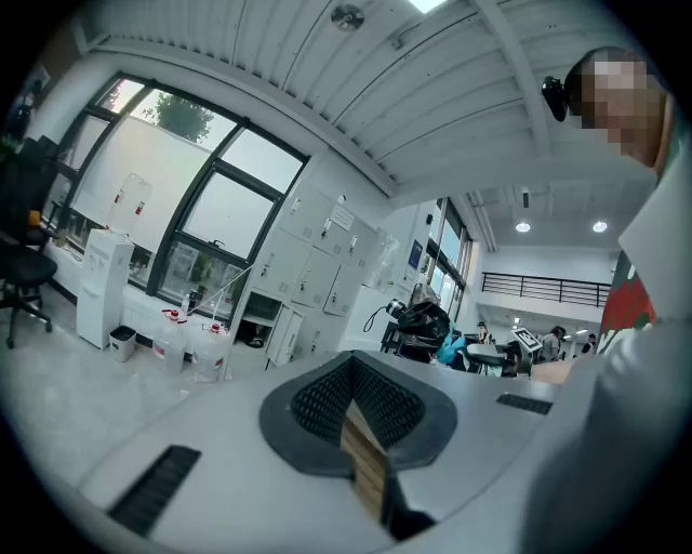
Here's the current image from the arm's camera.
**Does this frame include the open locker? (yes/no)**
Yes

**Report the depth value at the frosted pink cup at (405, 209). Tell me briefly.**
I can't find the frosted pink cup in this picture.

